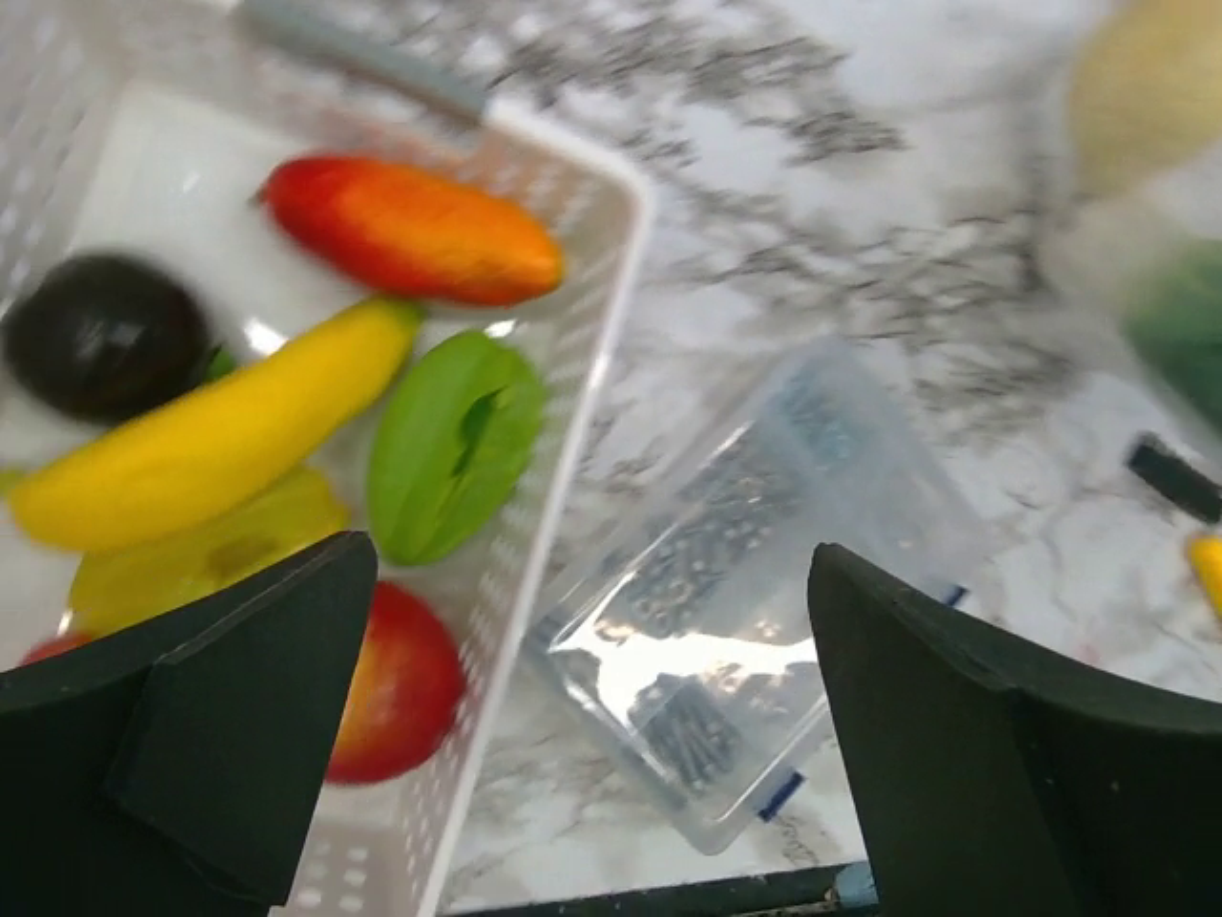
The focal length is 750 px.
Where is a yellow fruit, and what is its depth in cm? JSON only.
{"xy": [197, 457], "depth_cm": 23.4}
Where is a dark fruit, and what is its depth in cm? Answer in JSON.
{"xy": [107, 342], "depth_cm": 23.8}
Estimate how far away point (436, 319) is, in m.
0.319
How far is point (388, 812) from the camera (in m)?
0.317
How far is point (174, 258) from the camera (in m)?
0.296
